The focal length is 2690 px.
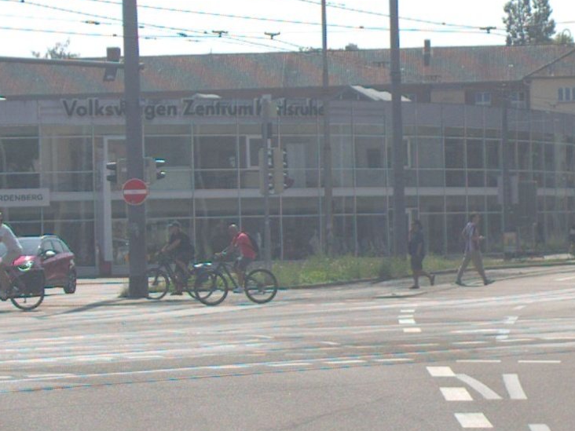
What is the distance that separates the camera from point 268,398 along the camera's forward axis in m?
24.7

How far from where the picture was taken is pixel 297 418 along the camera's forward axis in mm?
22479

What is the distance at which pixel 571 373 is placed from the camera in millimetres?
27882

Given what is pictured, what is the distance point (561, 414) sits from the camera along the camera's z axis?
23022mm

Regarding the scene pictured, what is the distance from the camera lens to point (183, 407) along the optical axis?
78.5 feet

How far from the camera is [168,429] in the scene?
21.4 metres
